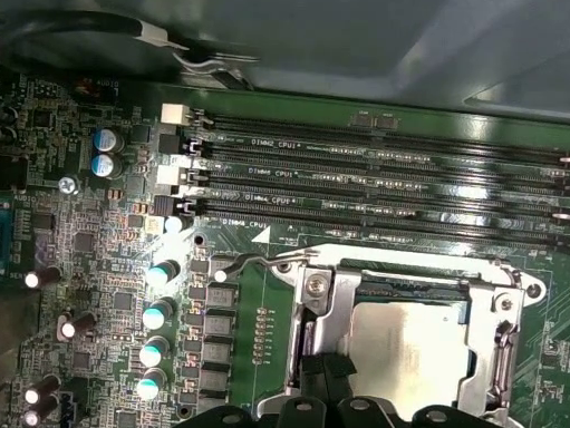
More than 37cm between the camera and the cpu cover located at (501, 347)? no
Depth reading at the green motherboard located at (108, 266)? A rough figure will do. Depth: 17cm.
Tell me the distance from the viewpoint to the spot at (183, 405). A rough figure will do. The depth is 17cm.
Let me know the depth of the spot at (214, 91). A rough figure will do. Approximately 16cm.
The spot at (254, 187) — depth? A rough figure will do. Looks like 16cm.
